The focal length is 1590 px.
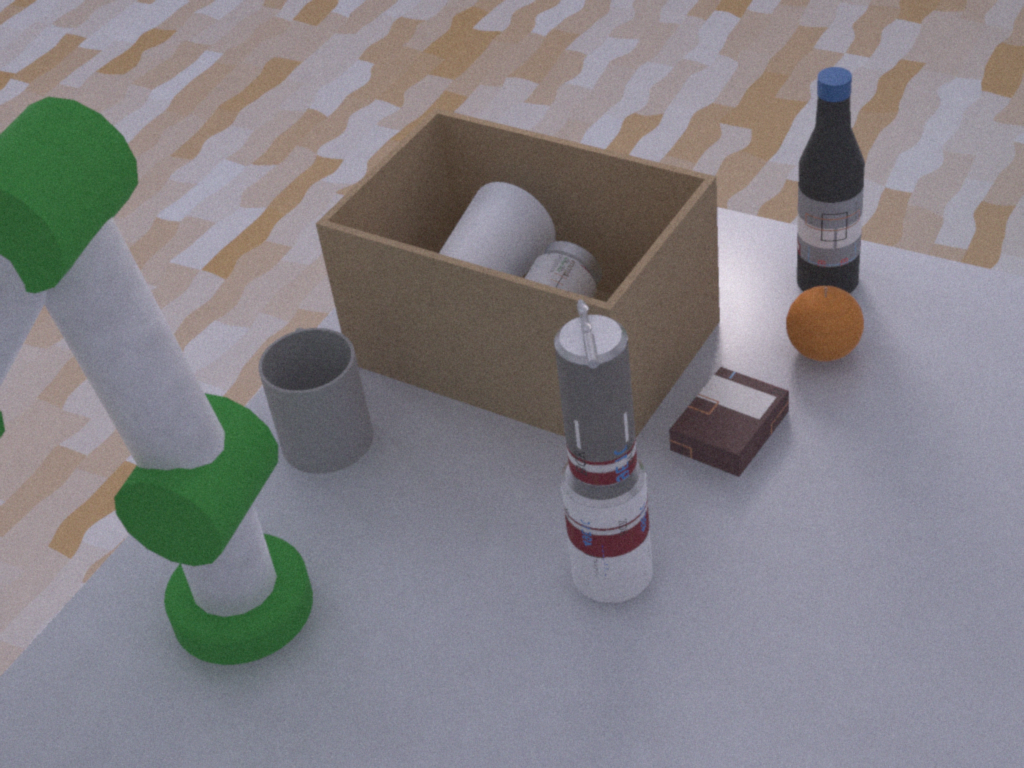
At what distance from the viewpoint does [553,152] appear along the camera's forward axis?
149.0 cm

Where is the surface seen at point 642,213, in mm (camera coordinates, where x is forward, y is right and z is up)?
(1481, 121, 159)

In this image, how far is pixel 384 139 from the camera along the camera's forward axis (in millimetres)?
3131

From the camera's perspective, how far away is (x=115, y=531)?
7.942 ft

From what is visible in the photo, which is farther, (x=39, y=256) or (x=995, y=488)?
(x=995, y=488)

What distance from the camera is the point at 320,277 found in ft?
9.28

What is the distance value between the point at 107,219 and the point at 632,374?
49.8 centimetres

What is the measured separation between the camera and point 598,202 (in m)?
1.50

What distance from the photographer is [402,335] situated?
1.47m

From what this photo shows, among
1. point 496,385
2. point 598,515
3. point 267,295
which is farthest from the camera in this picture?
point 267,295

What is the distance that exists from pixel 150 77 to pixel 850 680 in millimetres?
2578

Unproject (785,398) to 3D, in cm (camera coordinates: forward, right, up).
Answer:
(140.9, 24.2, -1.3)

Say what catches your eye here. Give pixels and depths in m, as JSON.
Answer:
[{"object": "bottle", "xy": [830, 191], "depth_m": 1.450}, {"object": "cup", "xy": [502, 230], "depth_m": 1.468}]

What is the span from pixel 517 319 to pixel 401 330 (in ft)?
0.47

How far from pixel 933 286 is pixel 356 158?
174.7 cm

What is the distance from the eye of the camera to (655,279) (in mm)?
1360

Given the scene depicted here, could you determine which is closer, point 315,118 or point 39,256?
point 39,256

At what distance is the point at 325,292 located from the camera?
279.5cm
